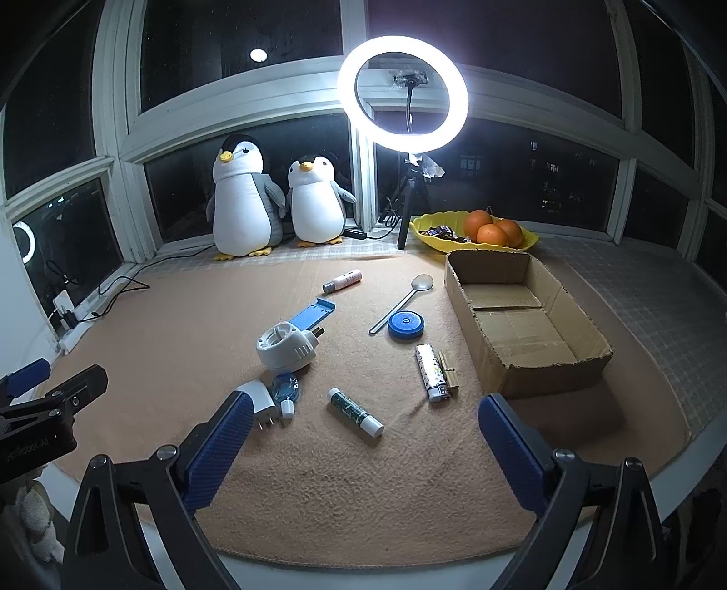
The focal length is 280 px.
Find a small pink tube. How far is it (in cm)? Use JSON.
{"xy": [341, 280], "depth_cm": 46.7}
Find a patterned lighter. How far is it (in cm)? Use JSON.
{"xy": [431, 372], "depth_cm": 30.7}
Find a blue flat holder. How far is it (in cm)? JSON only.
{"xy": [313, 314], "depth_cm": 41.4}
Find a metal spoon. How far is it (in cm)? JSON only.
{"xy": [402, 302], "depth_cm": 42.8}
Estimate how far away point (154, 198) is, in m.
0.64
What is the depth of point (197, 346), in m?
0.37
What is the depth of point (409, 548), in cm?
16.5
